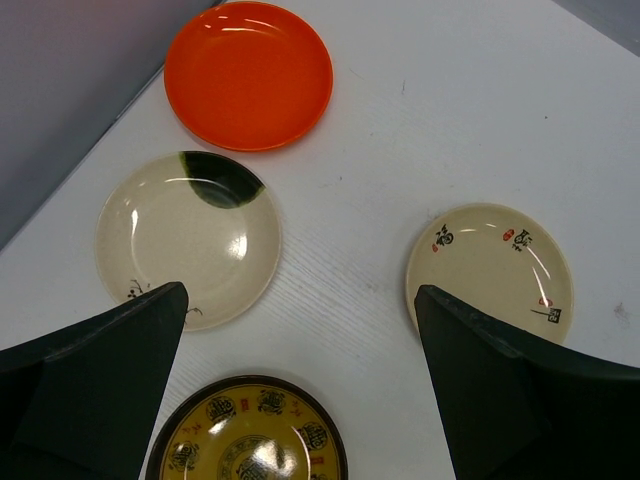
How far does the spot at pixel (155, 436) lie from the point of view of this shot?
The depth is 30.2 centimetres.
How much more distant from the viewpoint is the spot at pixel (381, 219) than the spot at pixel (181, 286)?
It's 20.7 centimetres farther away.
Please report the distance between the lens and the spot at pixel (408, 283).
I'd estimate 33.2 centimetres.
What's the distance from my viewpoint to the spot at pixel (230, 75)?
36.1 centimetres, roughly.
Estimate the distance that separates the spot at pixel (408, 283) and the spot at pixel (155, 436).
They're about 23.7 centimetres apart.
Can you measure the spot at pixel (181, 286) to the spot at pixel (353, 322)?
Best guess: 21.0 centimetres.
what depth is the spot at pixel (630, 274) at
The depth is 36.3 centimetres.
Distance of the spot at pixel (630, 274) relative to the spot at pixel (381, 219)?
Just about 24.3 centimetres.
